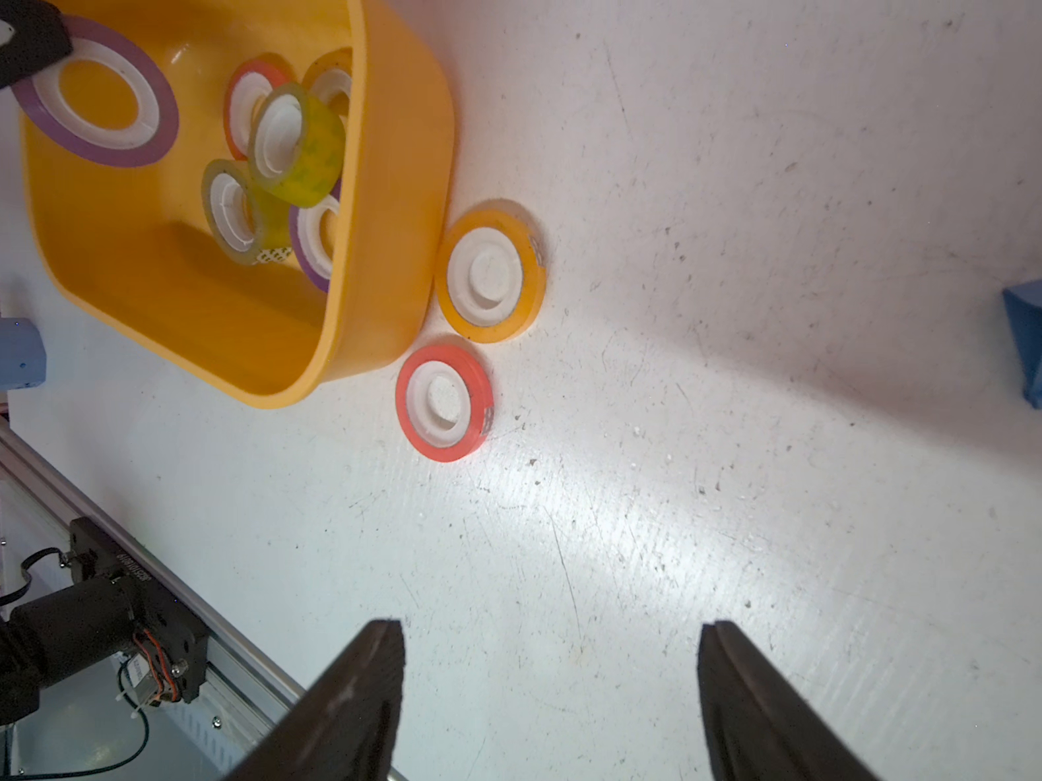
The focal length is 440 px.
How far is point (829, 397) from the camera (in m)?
0.155
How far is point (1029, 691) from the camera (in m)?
0.143
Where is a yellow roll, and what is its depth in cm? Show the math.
Position in the image: (297, 136)
Endpoints: (269, 191), (323, 104)
Size in the image = √((323 − 269)² + (191 − 104)²) = 102 px
True size ≈ 4.5 cm
Distance = focal length × true size / size in the image = 440 × 4.5 / 102 = 19.4 cm
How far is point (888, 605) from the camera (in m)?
0.156
